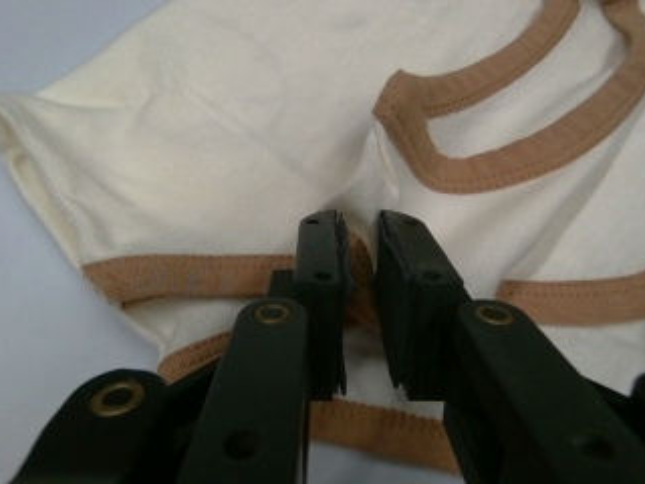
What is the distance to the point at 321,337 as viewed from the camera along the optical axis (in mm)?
80

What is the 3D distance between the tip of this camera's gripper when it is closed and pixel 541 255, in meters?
0.052

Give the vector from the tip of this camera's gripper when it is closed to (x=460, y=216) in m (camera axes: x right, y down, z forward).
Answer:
(0.026, -0.014, 0.004)

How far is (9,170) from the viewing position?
138 mm

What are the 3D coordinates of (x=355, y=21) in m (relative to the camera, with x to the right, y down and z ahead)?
(0.013, -0.084, 0.165)

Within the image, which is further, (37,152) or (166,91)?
(166,91)

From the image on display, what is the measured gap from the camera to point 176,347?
0.316 feet

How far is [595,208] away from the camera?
13.3 cm

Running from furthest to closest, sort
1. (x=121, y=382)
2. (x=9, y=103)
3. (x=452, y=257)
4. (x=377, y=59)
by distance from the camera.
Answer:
(x=377, y=59)
(x=9, y=103)
(x=452, y=257)
(x=121, y=382)

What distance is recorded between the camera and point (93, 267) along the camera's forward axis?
0.109 metres

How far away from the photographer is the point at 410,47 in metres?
0.161

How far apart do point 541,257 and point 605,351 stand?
3.0 cm

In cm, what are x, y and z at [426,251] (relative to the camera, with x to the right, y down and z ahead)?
(2.1, 0.2, 8.8)

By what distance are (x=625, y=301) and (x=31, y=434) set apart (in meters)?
0.160

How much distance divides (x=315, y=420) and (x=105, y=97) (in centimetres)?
12.6

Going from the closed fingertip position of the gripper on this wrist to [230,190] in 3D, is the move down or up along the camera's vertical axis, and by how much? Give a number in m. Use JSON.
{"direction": "up", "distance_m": 0.023}

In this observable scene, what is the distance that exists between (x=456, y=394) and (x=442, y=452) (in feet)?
0.137

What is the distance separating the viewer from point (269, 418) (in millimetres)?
53

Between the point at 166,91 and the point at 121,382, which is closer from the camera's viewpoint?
the point at 121,382

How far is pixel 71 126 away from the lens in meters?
0.144

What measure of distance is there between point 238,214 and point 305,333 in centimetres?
7.2

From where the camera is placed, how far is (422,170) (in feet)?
0.402

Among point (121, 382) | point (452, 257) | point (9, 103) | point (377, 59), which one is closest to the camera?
point (121, 382)

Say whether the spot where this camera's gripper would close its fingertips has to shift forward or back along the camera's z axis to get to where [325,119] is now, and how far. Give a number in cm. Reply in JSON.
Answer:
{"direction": "forward", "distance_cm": 3.4}

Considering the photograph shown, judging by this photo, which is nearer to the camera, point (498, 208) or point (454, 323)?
point (454, 323)

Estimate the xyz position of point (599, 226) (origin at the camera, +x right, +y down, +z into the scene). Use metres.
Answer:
(0.084, -0.005, 0.131)

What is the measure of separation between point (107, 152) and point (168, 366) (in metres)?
0.084
